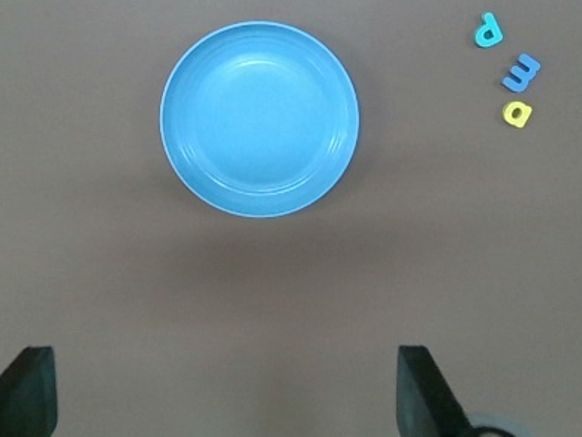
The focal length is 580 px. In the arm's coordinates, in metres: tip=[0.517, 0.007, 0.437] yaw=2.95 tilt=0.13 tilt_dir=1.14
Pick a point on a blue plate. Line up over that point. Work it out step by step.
Blue plate: at (258, 104)
Going straight down, the gripper lands at: (267, 108)
Offset right in the picture ≈ -0.010 m
Offset up in the picture ≈ 0.004 m
Picture right, in the arm's axes = (cos(yaw), sin(yaw)) = (cos(2.95), sin(2.95)) = (-0.982, 0.190)
Picture up, in the arm's axes = (-sin(yaw), cos(yaw)) = (-0.190, -0.982)
Move = offset right × picture right + offset up × picture up = -0.010 × (-0.982, 0.190) + 0.004 × (-0.190, -0.982) = (0.009, -0.006) m
Target = tip + move = (0.517, 0.007) + (0.009, -0.006) = (0.526, 0.001) m
Distance to move = √(0.009² + (-0.006)²) = 0.011 m
Lined up to begin with (within 0.02 m)? 0.011 < 0.02, so yes
